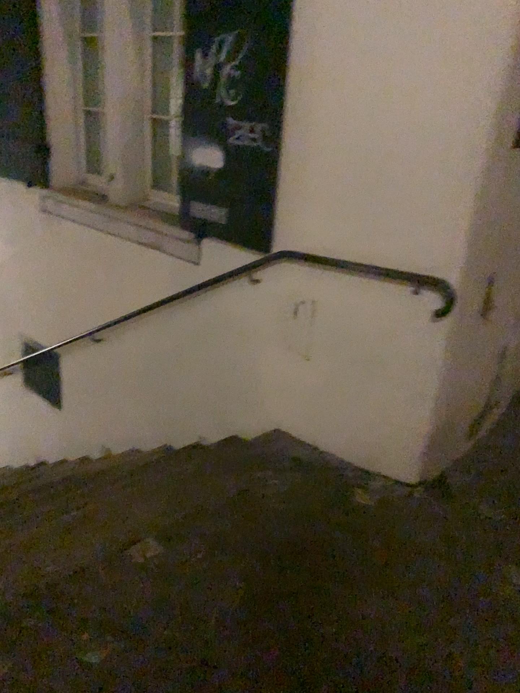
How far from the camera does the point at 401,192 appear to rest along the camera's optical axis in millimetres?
2113

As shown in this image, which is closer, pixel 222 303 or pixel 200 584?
pixel 200 584

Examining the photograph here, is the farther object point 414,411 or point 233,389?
point 233,389

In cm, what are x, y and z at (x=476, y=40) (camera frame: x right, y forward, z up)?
(69, 181, 94)

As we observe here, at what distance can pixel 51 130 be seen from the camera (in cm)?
363

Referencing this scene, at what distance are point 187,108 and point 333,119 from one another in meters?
0.84

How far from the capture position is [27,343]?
4793mm

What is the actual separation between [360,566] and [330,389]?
0.83 m

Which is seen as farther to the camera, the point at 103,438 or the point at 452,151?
the point at 103,438

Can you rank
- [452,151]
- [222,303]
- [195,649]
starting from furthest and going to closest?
[222,303], [452,151], [195,649]

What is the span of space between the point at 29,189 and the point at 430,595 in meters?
3.57

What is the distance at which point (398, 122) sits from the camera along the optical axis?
6.74 feet

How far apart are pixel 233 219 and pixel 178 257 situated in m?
0.54

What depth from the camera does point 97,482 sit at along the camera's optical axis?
2.96 m

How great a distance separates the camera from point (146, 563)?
74.2 inches

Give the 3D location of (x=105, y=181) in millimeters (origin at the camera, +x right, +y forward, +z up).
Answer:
(-1000, 3750, 1028)

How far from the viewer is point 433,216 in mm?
2047

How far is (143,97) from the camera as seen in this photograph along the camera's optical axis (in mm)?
3238

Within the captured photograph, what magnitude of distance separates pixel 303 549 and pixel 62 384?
3019 millimetres

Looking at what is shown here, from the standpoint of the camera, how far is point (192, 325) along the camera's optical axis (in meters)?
3.18

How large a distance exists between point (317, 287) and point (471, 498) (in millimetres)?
1062

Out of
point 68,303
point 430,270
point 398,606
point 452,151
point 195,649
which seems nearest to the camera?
point 195,649

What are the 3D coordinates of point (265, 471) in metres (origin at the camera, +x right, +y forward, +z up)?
(0.03, 2.45, -0.56)
